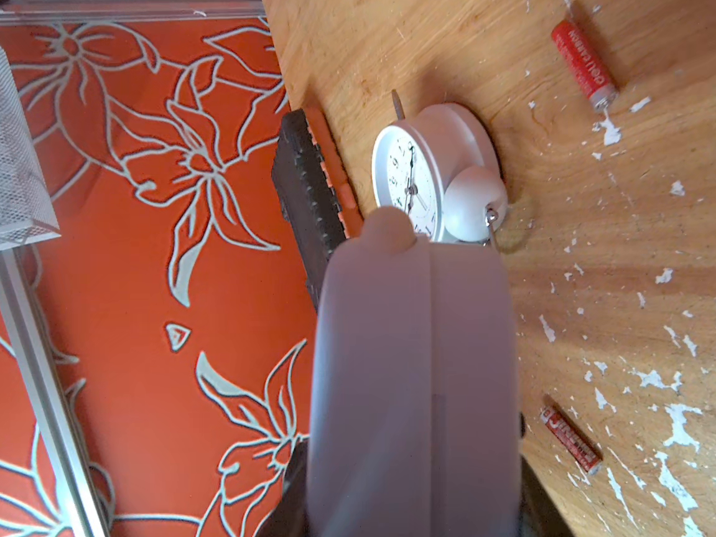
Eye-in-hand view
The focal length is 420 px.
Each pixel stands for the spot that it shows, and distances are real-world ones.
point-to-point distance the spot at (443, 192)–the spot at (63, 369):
630 mm.
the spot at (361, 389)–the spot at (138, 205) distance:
707 mm.
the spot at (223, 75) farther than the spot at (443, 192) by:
460 mm.
